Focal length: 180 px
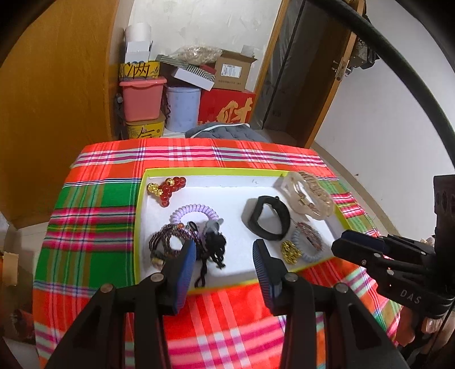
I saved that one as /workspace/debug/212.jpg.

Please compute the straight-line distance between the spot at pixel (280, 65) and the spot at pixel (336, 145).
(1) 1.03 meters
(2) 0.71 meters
(1)
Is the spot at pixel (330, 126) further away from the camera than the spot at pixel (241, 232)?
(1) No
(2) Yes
(2)
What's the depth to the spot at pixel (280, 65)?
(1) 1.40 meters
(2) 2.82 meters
(1)
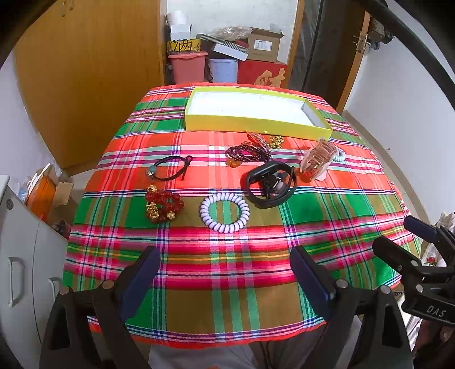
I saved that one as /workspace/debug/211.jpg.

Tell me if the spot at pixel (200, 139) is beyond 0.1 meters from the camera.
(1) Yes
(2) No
(1)
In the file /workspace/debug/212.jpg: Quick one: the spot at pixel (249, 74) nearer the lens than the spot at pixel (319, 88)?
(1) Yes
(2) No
(1)
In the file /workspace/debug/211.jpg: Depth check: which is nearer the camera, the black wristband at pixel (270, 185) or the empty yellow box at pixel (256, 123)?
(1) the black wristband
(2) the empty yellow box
(1)
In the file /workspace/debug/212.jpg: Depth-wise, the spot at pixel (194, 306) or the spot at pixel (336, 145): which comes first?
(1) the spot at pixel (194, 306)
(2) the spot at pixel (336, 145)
(1)
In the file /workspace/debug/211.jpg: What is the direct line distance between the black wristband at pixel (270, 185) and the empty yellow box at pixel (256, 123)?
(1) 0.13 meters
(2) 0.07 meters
(1)
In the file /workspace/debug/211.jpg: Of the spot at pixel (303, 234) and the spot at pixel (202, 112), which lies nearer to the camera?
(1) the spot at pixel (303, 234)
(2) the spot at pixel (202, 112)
(1)
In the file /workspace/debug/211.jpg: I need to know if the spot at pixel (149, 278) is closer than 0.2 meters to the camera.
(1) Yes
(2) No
(1)
